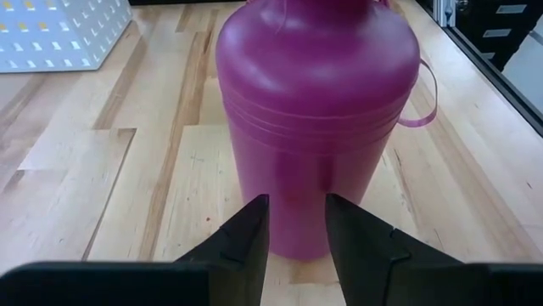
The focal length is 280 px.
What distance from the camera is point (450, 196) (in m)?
0.203

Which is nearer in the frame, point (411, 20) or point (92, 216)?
point (92, 216)

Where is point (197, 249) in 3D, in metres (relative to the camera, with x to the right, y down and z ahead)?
(-0.018, 0.022, 0.063)

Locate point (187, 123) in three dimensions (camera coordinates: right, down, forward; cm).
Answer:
(-8.1, -3.0, 25.7)

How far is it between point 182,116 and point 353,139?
20.9 centimetres

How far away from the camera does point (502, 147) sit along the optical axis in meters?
0.232

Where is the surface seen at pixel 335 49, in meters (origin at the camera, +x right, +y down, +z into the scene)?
(0.019, -0.032, 0.083)

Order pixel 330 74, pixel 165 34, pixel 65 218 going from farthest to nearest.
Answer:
pixel 165 34
pixel 65 218
pixel 330 74

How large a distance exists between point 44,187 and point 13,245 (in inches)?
1.83

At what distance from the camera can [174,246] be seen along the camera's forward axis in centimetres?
18.2

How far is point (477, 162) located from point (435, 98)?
8.3 centimetres

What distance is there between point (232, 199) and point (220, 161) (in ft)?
0.125

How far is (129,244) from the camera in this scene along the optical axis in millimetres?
183

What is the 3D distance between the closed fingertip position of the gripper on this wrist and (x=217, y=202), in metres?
0.108

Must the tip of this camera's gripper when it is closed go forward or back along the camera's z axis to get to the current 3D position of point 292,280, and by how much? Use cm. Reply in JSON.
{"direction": "forward", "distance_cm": 5.8}

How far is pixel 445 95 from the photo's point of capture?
0.911 feet

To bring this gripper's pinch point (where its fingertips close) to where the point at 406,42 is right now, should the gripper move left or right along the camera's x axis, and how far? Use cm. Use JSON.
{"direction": "right", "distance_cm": 3.4}

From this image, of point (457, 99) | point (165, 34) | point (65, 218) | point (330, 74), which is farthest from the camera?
point (165, 34)

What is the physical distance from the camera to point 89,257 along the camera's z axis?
0.178 m

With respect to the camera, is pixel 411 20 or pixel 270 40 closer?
pixel 270 40

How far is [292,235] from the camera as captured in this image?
0.478ft

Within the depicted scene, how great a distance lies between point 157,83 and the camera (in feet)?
0.980

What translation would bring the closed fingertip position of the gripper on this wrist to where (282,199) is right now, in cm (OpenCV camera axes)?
(-0.6, 0.0, 1.2)

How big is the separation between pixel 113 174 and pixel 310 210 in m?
0.175

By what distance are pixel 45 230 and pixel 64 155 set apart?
72mm

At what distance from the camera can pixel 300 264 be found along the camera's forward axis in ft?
0.568

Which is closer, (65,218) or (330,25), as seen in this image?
(330,25)
